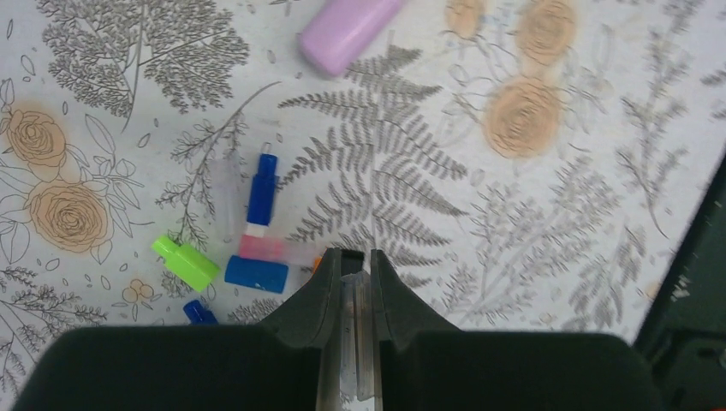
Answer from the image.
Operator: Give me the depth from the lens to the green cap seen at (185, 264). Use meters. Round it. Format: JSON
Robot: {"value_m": 0.19}
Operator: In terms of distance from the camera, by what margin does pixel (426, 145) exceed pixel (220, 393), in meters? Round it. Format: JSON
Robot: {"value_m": 0.16}
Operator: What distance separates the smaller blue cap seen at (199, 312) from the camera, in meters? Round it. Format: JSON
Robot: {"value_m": 0.20}
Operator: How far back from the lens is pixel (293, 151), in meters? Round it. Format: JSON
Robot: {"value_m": 0.18}
